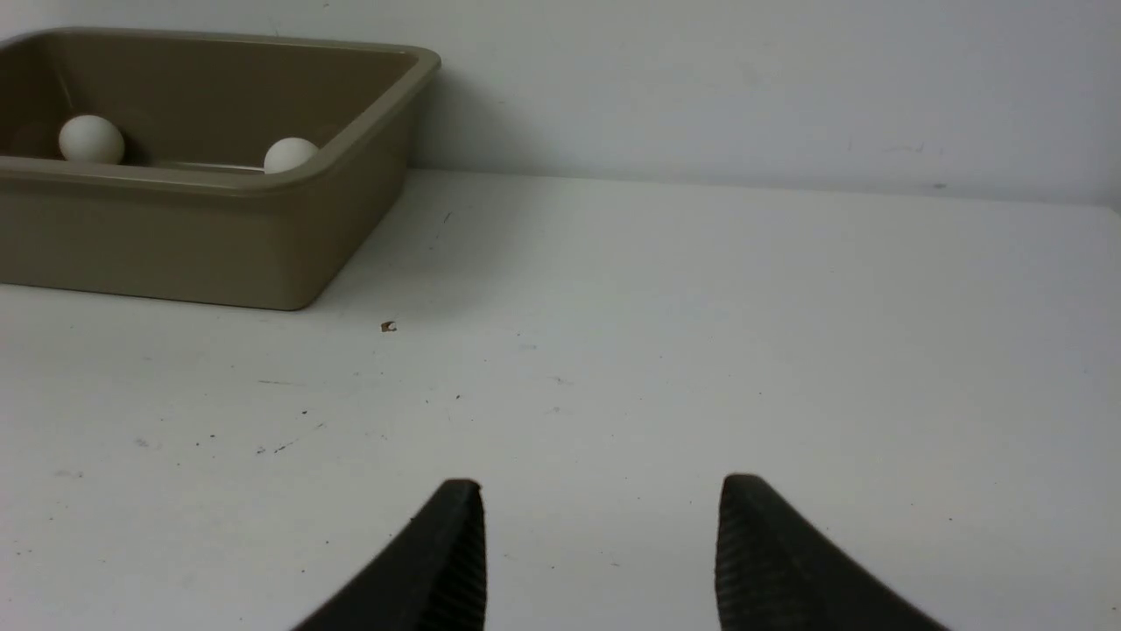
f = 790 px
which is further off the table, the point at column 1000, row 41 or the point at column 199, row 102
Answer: The point at column 1000, row 41
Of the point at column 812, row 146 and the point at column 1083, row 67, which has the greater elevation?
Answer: The point at column 1083, row 67
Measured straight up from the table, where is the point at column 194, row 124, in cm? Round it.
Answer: 3 centimeters
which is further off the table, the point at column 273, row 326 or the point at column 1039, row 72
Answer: The point at column 1039, row 72
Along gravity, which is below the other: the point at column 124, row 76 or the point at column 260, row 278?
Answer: The point at column 260, row 278
